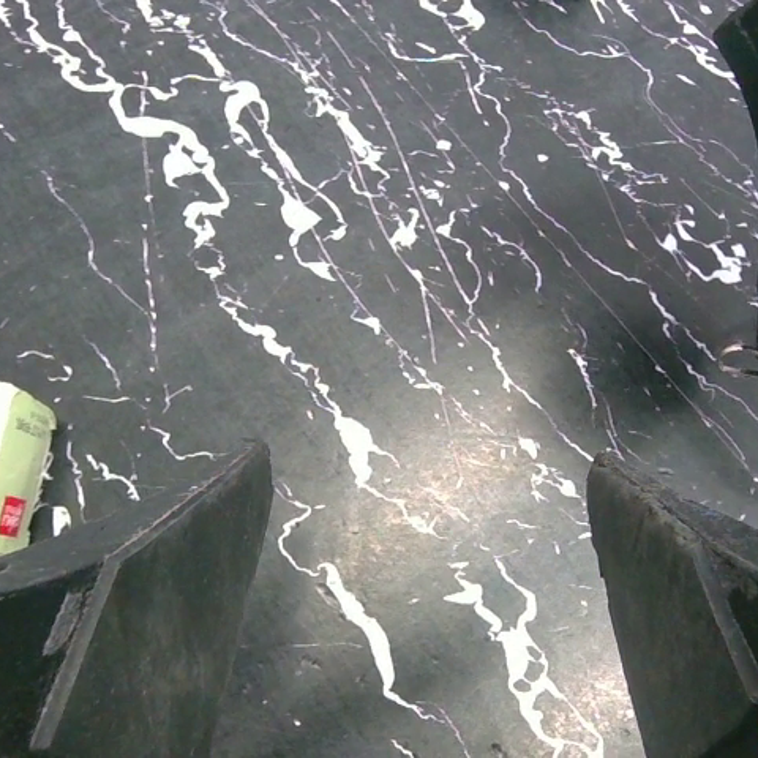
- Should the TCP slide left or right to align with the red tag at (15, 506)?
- To reach the red tag at (15, 506), the hand has to go left.
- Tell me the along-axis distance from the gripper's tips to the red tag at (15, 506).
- The fingertips would draw level with the red tag at (15, 506) after a forward move of 18 millimeters.
